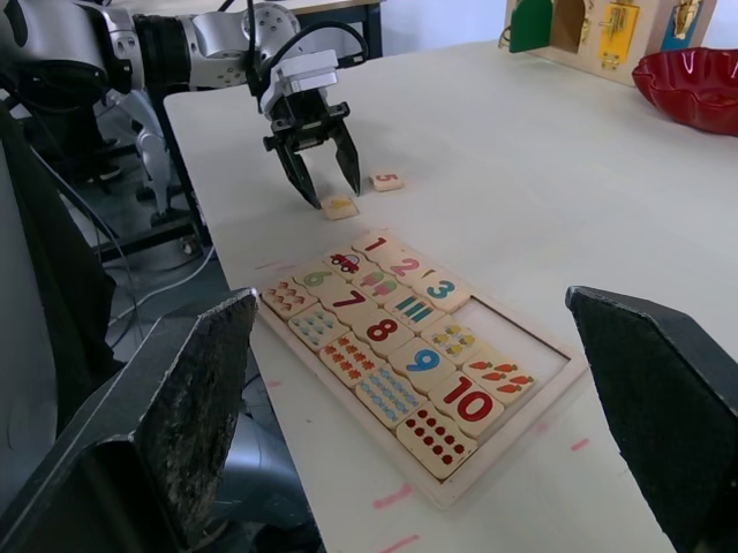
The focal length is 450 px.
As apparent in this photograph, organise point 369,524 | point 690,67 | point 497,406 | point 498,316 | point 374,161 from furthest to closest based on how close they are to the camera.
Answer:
1. point 690,67
2. point 374,161
3. point 498,316
4. point 497,406
5. point 369,524

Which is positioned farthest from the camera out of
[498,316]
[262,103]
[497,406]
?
[262,103]

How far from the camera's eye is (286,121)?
40.8cm

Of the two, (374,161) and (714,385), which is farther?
(374,161)

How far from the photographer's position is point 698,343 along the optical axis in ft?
0.22

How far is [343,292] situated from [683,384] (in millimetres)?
268

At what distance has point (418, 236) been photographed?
380 millimetres

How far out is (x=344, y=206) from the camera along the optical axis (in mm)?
418

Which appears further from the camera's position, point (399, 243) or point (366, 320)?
point (399, 243)

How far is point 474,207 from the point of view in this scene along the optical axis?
1.331 ft

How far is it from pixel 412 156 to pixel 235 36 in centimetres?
20.9

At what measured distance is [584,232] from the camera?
36.7 cm

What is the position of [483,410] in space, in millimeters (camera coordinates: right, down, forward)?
(63, 75, 244)

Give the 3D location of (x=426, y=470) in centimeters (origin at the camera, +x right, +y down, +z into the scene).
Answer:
(2.9, 9.9, 22.2)

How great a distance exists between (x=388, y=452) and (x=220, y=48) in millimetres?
373

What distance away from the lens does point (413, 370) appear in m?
0.27

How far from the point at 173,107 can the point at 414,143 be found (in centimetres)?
39.1

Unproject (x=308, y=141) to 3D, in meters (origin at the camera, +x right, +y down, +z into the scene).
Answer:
(-0.058, -0.127, 0.432)

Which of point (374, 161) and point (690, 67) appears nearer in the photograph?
point (374, 161)

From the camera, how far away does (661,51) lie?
0.59m

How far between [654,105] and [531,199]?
0.27 meters

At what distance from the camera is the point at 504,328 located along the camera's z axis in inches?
11.46

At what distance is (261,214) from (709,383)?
394 millimetres
